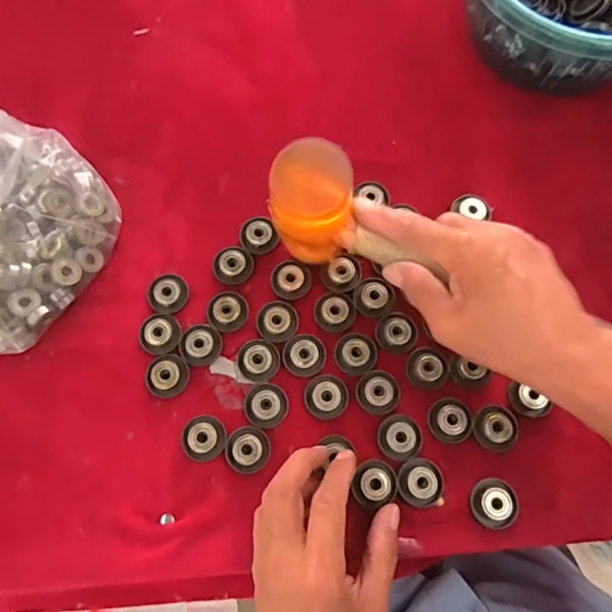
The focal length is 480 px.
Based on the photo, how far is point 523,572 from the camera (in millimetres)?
431

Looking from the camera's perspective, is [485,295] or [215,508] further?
[215,508]

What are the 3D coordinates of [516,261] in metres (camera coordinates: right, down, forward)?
(0.119, -0.025, 0.270)

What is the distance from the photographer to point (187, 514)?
1.148ft

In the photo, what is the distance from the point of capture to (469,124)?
0.442 meters

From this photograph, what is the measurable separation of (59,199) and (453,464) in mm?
374

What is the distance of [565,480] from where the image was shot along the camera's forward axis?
35.2 centimetres

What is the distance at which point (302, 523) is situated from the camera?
11.77 inches

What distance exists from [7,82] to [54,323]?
0.824ft

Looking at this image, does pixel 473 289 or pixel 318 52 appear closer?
pixel 473 289

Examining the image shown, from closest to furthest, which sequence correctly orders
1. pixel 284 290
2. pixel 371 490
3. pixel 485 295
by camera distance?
pixel 485 295 < pixel 371 490 < pixel 284 290

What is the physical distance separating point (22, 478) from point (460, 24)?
0.548 m

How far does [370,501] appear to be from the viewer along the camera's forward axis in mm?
344

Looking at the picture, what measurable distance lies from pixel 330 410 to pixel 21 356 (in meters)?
0.249

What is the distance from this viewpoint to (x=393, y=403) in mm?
364

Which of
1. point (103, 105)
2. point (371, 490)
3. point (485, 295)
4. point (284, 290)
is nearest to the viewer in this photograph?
point (485, 295)

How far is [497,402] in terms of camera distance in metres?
0.371

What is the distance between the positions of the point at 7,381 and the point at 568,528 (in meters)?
0.439

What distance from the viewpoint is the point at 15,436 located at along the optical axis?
1.214 feet

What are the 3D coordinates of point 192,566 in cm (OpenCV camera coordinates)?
(-8.3, 18.9, 34.7)

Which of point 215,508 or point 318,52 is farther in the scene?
point 318,52

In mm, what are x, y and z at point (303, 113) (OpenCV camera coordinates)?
(-2, -180, 448)

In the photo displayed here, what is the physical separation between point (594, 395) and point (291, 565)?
0.646 ft
